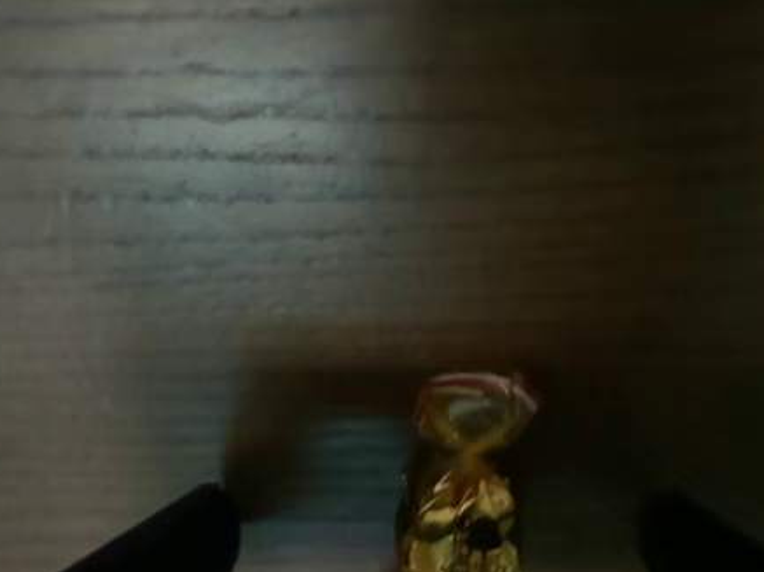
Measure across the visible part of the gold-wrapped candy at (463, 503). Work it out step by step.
True size ≈ 1.8 cm
Edge pixels: (402, 490), (515, 514)
Size in the image = √((515 − 402)² + (514 − 490)²) = 116 px
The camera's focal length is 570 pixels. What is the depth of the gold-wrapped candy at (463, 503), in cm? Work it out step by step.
Depth = focal length × true size ÷ size in the image = 570 × 1.8 ÷ 116 = 8.8 cm
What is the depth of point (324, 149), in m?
0.08
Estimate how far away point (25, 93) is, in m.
0.07
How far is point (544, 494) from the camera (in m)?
0.10
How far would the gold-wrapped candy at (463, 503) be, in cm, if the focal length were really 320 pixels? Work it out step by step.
Depth = focal length × true size ÷ size in the image = 320 × 1.8 ÷ 116 = 5.0 cm
